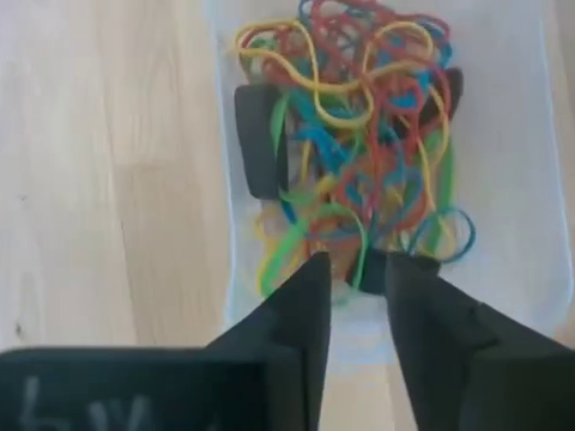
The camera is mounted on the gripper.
Measured from the camera, pixel (478, 346) is 58 millimeters away.
Between pixel (274, 311) and pixel (180, 53), the one closer to the camera is pixel (274, 311).
The distance from the camera to pixel (387, 38) is 209 millimeters.
